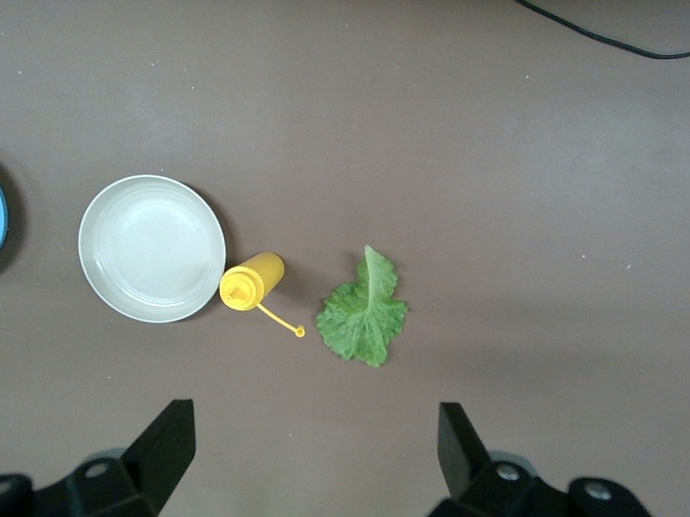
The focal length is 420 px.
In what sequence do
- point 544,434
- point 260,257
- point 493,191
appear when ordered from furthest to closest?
point 544,434 > point 493,191 > point 260,257

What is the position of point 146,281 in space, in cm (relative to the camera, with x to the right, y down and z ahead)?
(-28.1, 3.0, 57.8)

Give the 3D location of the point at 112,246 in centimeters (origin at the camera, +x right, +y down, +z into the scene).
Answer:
(-32.3, -2.0, 57.0)

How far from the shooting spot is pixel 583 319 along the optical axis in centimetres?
57.4

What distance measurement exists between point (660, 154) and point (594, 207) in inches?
4.13

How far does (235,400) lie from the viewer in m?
0.608

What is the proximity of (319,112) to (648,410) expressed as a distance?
0.623 metres

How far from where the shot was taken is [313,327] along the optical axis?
589 millimetres

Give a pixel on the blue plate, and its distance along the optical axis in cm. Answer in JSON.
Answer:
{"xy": [3, 215], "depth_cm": 55.3}

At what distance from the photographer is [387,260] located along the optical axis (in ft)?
1.873

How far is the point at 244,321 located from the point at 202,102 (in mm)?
300

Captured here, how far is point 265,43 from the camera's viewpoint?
531mm

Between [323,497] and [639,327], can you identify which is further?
[323,497]

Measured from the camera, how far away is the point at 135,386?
0.609 metres

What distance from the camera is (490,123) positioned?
53.9 centimetres

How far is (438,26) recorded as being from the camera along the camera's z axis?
1.716ft

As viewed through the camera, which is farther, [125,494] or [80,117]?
[80,117]

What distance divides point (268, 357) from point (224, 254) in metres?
0.161
